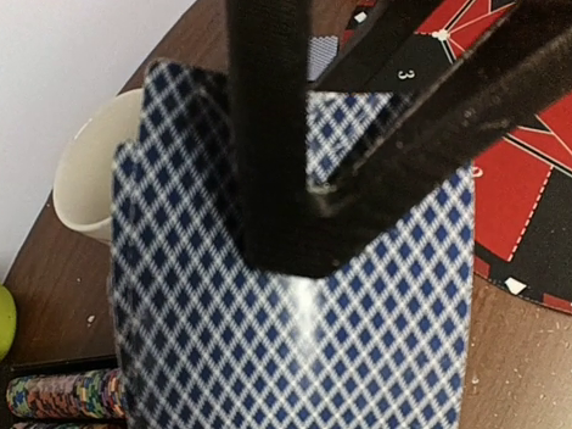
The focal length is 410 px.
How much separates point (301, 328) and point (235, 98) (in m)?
0.037

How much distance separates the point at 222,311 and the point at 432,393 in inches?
1.50

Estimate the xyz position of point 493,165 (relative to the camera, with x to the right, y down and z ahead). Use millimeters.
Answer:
(156, -40, 281)

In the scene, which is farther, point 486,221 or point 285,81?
point 486,221

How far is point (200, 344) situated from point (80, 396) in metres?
0.277

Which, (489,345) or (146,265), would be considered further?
(489,345)

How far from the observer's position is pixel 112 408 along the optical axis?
258mm

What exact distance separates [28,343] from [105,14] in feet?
1.272

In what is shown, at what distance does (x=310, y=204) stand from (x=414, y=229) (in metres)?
0.019

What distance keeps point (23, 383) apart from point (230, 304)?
1.150ft

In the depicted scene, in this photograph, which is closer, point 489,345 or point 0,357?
point 489,345

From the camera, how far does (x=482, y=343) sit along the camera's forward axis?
0.770 ft

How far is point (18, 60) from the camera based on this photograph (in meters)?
0.370

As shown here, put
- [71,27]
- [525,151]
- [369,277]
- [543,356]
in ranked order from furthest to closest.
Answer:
[71,27] → [525,151] → [543,356] → [369,277]

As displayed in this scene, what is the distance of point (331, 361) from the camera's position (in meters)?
0.063

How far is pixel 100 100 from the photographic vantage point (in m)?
0.470

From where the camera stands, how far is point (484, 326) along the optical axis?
9.38 inches

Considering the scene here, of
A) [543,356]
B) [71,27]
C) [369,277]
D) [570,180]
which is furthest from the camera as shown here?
[71,27]

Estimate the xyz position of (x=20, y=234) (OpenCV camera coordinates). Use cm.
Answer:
(-33.0, 1.8, 43.5)

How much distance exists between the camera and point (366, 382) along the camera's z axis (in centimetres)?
6.3

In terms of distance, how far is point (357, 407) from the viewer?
6.3 centimetres

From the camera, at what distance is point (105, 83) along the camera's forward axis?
1.530ft

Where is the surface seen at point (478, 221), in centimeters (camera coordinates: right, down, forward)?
(13.6, 0.3, 26.7)
